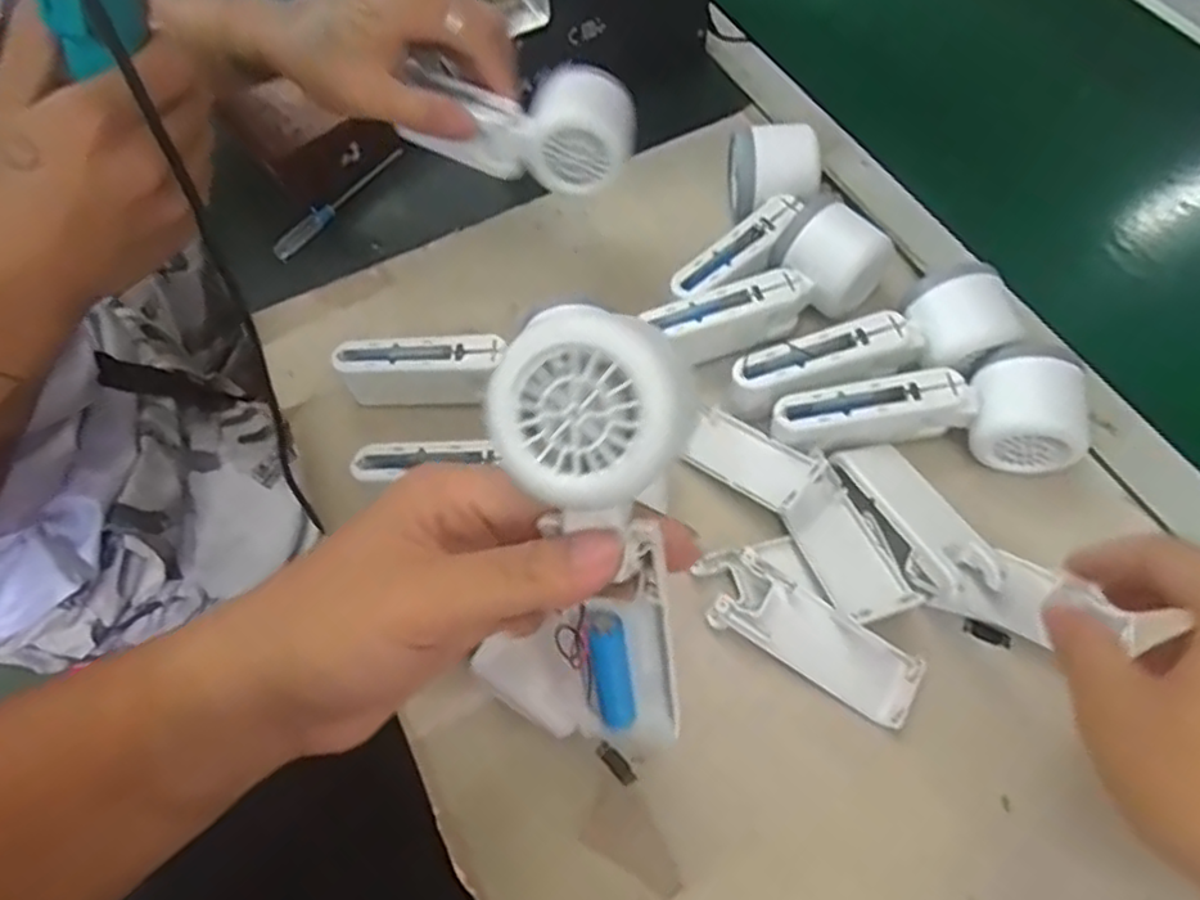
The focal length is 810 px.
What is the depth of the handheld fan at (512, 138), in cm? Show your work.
Endpoints: (396, 127), (637, 132)
Real size ≈ 14.3 cm
Size in the image = √((637 − 396)² + (132 − 127)²) = 241 px
Depth = focal length × real size / size in the image = 810 × 14.3 / 241 = 48.1 cm
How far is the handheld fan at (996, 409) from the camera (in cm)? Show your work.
Endpoints: (771, 415), (1090, 415)
Real size ≈ 17.8 cm
Size in the image = 1090 − 771 = 319 px
Depth = focal length × real size / size in the image = 810 × 17.8 / 319 = 45.2 cm
